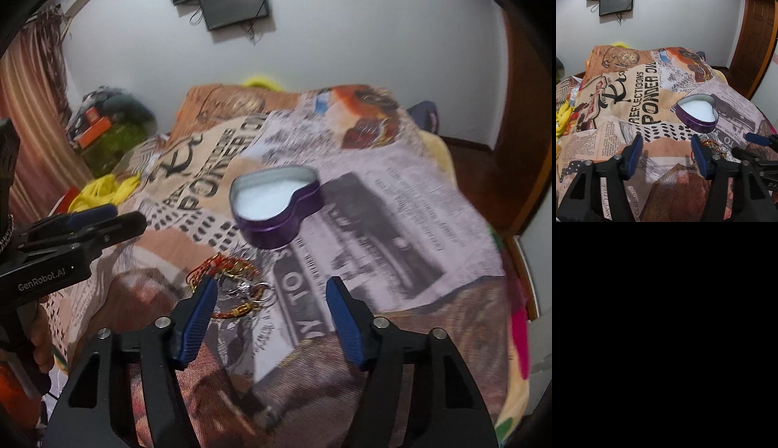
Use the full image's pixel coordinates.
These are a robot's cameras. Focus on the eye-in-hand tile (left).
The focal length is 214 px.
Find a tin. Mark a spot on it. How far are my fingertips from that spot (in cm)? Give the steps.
Where the fingertips would meet: at (270, 286), depth ~ 12.9 cm
Tin: at (272, 235), depth ~ 18.8 cm
Forward = object depth - fingertip depth = 18.8 - 12.9 = 5.9 cm
Right of the fingertips ~ 0.2 cm
Down from the fingertips ~ -3.0 cm
Distance = sqrt(forward**2 + right**2 + down**2) = sqrt(5.9**2 + 0.2**2 + (-3.0)**2) = 6.6 cm
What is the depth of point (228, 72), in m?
1.138
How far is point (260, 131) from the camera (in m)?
0.363
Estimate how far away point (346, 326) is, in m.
0.080
